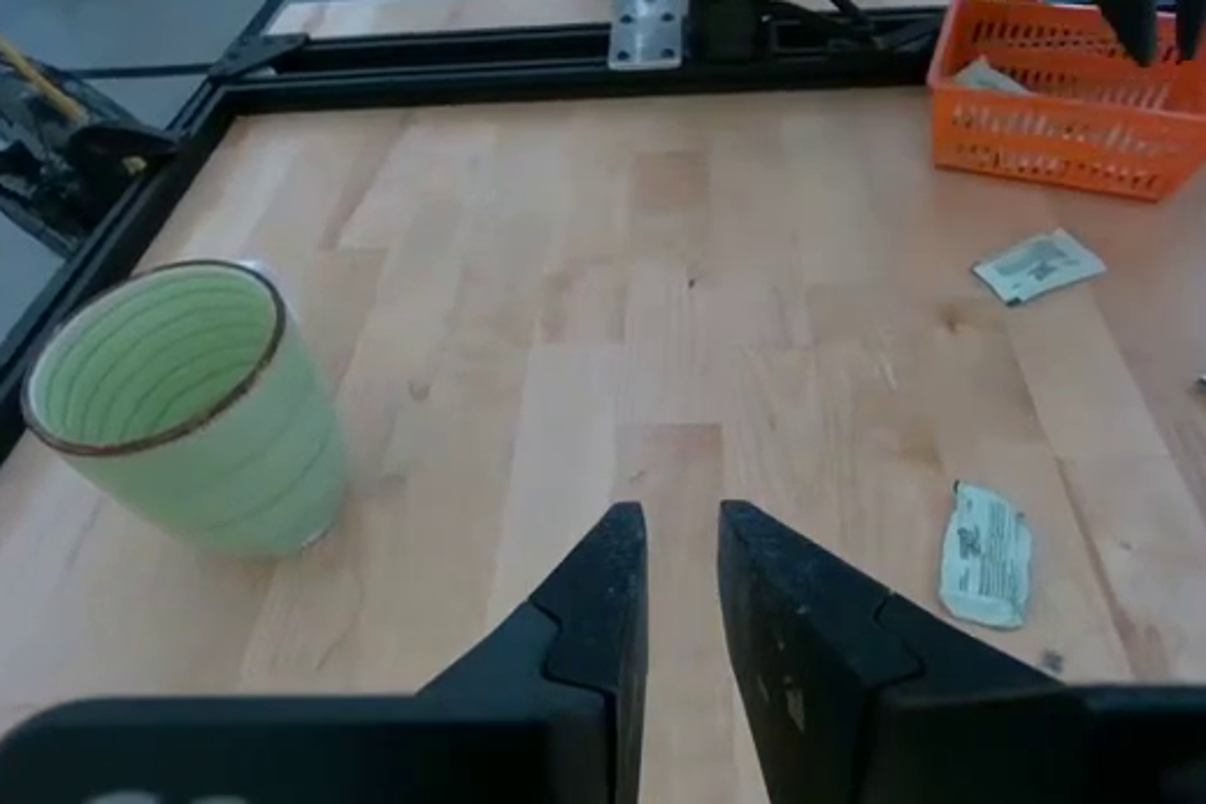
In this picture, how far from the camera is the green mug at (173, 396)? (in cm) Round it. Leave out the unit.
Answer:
30
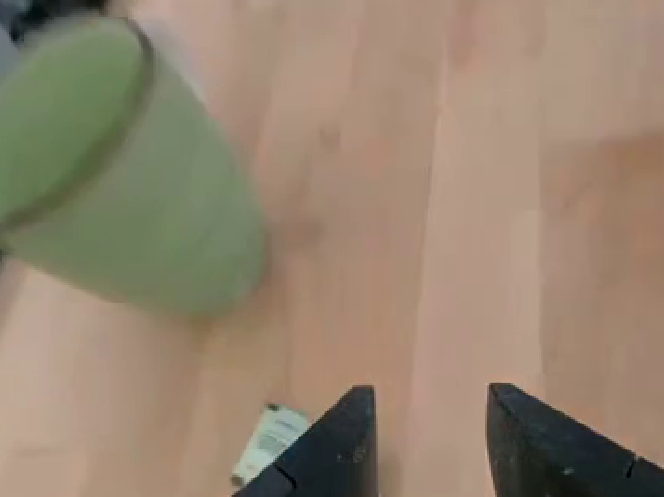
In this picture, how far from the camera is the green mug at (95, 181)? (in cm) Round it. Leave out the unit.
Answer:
17
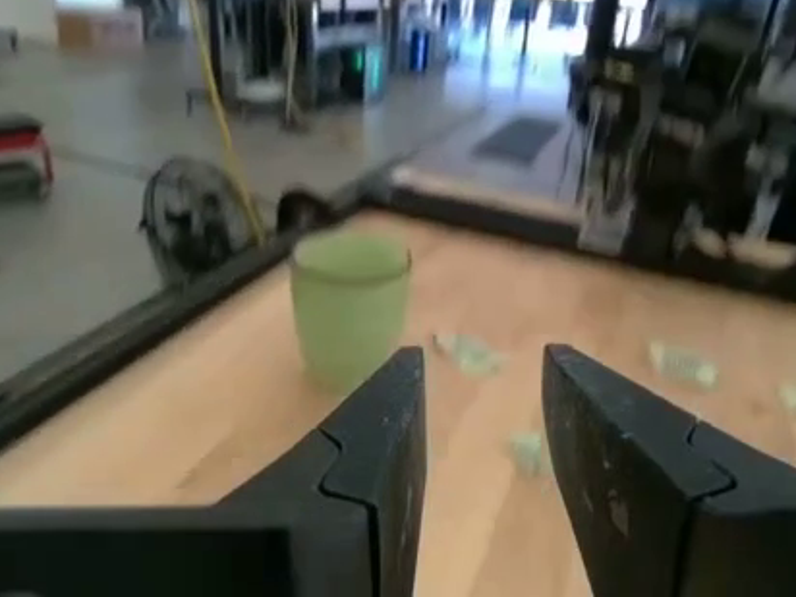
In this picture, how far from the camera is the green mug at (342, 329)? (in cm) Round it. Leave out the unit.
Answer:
44
